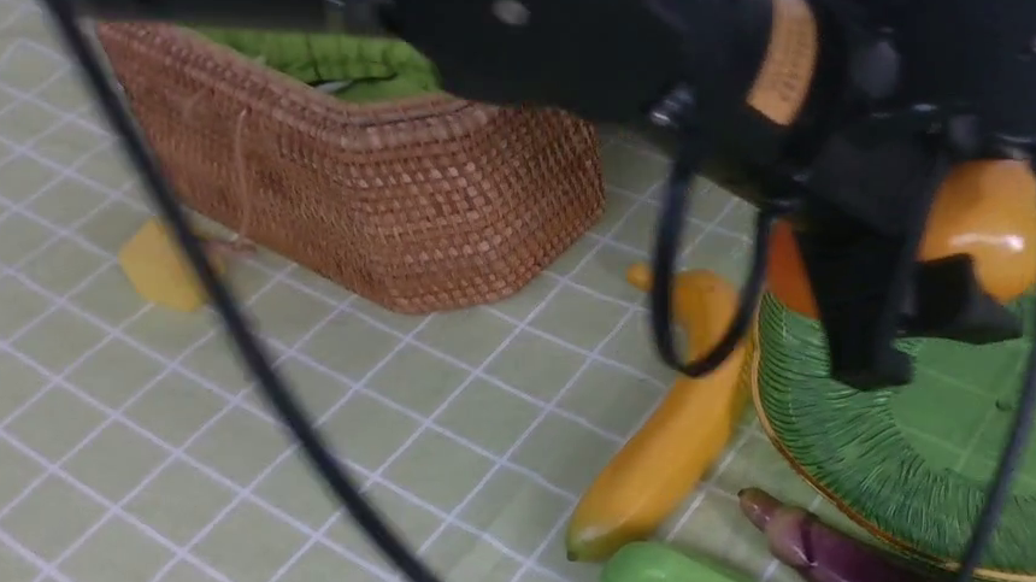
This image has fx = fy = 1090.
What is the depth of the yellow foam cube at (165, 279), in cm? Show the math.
Actual size ≈ 4.8 cm
Edges: (135, 235), (187, 311)
Apparent size = √((187 - 135)² + (311 - 235)²) = 92 px
Depth = focal length × actual size / apparent size = 1090 × 4.8 / 92 = 56.9 cm
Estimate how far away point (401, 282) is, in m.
0.57
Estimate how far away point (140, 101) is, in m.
0.60
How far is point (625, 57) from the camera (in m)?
0.27
